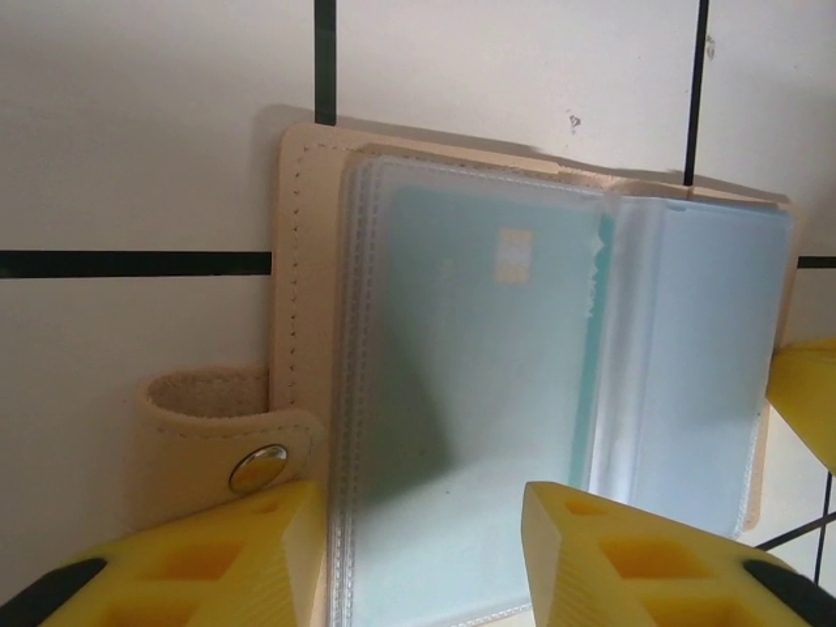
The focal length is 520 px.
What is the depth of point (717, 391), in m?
0.144
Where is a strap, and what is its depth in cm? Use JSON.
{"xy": [197, 418], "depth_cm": 8.1}
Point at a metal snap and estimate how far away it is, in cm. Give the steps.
Position in the image: (259, 465)
Endpoints: (233, 492), (283, 446)
Size in pixels = sqrt((283 - 233)^2 + (492 - 446)^2) = 68 px
Actual size ≈ 1.0 cm
Depth = focal length * actual size / size in pixels = 520 * 1.0 / 68 = 7.6 cm
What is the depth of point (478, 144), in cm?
10.5
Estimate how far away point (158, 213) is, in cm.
8.0
